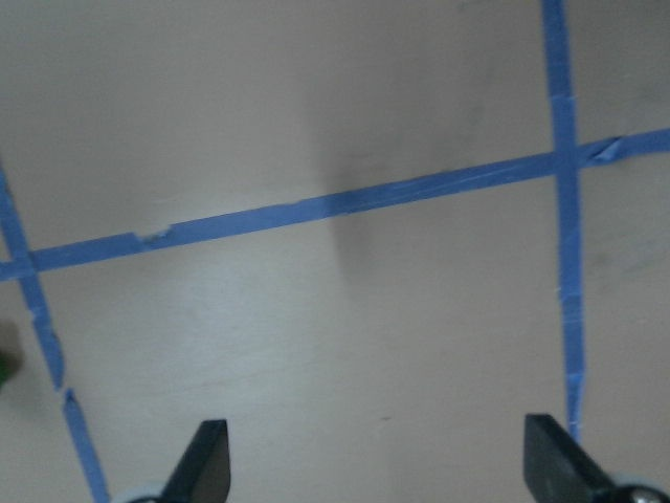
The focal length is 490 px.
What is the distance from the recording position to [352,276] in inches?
8.68

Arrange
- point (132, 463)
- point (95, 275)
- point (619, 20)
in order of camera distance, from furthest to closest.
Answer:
point (132, 463) → point (95, 275) → point (619, 20)

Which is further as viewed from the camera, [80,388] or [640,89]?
[80,388]

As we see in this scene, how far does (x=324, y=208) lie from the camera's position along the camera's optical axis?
21.3 cm

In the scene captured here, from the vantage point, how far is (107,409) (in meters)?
0.237

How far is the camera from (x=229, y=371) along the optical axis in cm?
23.2

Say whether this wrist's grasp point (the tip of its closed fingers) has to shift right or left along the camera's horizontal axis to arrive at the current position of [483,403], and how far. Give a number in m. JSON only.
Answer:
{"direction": "right", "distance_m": 0.059}

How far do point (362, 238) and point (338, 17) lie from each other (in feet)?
0.299

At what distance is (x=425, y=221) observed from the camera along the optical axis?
0.214m

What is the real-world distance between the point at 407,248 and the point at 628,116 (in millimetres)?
107

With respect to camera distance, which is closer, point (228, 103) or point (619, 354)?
point (228, 103)

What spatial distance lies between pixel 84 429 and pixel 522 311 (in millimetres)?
220

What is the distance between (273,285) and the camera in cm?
22.2

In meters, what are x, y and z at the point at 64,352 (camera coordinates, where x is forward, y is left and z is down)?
(0.230, 0.129, 0.047)

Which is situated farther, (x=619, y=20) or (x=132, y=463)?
(x=132, y=463)

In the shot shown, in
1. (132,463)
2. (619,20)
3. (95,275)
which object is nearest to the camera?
(619,20)

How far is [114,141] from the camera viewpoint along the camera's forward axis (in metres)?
0.207

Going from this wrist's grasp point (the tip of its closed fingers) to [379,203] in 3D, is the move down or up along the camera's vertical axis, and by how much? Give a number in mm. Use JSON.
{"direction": "up", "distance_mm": 79}

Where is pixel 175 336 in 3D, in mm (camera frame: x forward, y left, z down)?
(228, 76, 39)

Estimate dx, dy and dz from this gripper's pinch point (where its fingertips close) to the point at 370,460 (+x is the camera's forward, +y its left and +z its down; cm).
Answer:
(8.4, -0.5, 4.6)

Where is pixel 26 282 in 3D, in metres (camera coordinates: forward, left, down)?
(0.222, 0.142, 0.013)

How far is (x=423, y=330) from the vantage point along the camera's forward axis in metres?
0.227

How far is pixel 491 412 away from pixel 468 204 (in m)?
0.103

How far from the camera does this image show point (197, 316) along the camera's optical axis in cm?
22.6

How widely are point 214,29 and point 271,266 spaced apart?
101mm

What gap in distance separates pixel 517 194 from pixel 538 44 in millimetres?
61

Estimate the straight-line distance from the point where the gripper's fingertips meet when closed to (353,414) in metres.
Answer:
0.080
